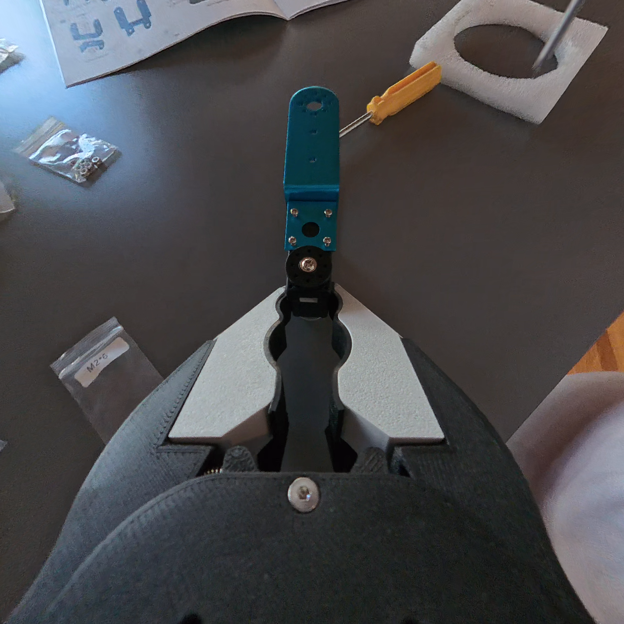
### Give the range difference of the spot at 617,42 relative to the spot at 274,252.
6.0 centimetres

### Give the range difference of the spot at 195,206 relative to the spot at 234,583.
14.2 centimetres

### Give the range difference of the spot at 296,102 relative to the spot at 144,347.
-2.4 centimetres

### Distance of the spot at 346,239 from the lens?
17.2 centimetres

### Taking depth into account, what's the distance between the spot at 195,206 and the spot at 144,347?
10.0 centimetres

